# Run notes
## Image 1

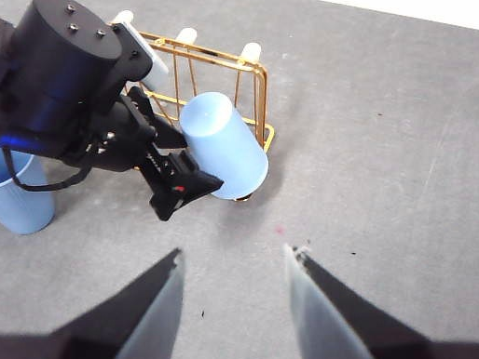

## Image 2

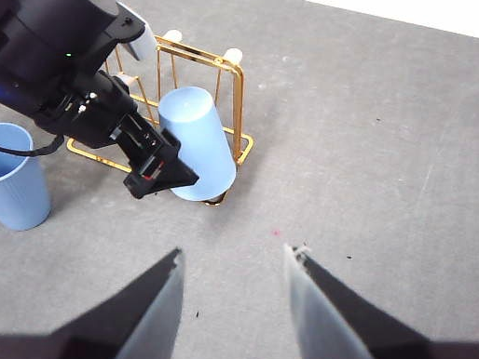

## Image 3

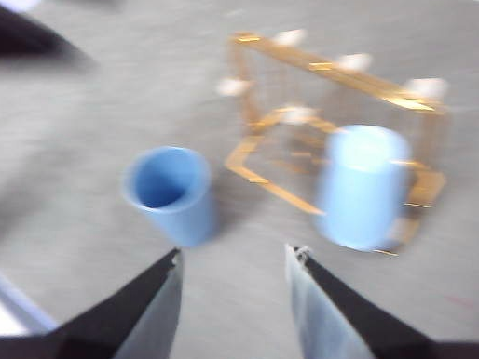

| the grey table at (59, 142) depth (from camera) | 635mm |
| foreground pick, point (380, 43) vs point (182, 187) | point (182, 187) |
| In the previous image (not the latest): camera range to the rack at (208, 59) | 424mm |
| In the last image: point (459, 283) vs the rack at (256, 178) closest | point (459, 283) |
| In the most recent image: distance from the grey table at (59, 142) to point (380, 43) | 513mm |
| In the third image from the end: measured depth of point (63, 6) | 274mm |
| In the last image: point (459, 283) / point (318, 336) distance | 390mm |
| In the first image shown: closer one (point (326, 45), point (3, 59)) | point (3, 59) |
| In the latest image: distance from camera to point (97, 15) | 820mm |
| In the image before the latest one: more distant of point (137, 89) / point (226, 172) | point (137, 89) |
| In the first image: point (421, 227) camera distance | 503mm |
